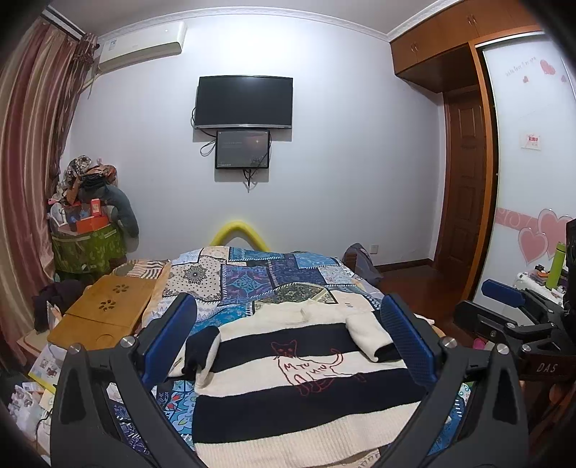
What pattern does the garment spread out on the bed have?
Wide black and cream stripes
What's the camera depth reading for the surface at column 101, row 257? A rough figure will do.
1.1 meters
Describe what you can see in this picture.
A striped sweater is laid out on a bed with a patchwork cover in a cluttered bedroom, with two dark screens on the white wall and your black and blue gripper jaws in the foreground.
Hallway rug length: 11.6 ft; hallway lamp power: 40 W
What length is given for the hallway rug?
11.6 ft
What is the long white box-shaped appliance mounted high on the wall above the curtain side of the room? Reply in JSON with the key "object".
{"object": "air conditioner"}
